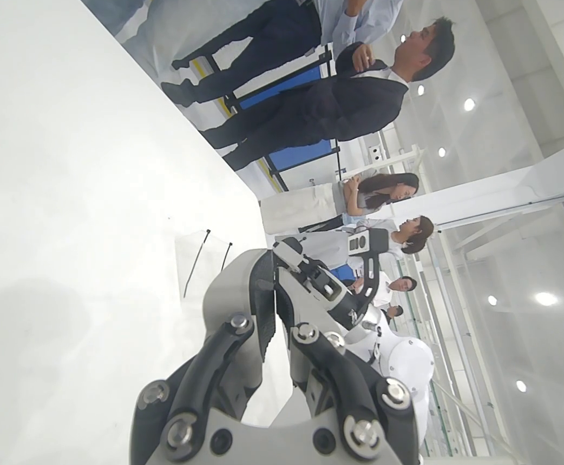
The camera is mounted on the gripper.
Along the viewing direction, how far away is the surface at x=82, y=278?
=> 8.0 inches.
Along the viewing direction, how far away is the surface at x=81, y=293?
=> 7.8 inches.
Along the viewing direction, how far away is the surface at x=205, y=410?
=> 2.3 inches.
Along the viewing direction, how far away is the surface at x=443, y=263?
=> 156.7 inches.
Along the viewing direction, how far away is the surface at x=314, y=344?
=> 3.2 inches.
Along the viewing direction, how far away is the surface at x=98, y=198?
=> 9.6 inches.
